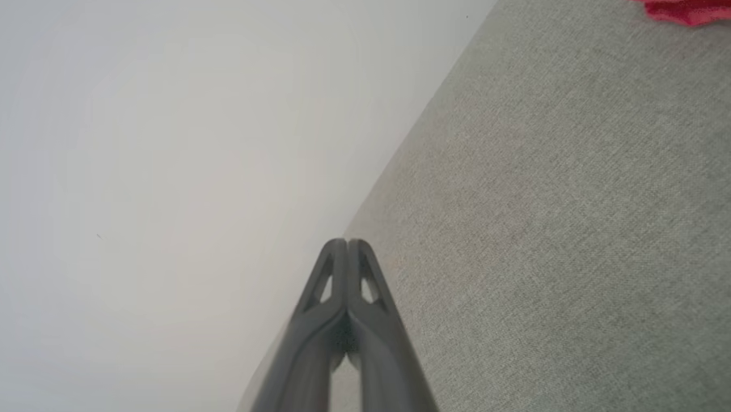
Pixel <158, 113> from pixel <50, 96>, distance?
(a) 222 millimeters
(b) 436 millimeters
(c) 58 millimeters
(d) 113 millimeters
d

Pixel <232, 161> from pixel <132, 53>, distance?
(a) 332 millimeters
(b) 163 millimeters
b

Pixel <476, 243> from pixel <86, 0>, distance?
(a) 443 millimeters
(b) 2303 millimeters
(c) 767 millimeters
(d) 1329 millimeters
a

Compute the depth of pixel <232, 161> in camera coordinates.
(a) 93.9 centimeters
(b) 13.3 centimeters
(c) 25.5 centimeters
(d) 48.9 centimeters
d

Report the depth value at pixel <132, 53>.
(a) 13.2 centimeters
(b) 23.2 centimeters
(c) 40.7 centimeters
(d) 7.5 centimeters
c

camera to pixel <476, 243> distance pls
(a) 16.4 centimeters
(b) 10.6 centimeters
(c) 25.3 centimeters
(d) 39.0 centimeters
c

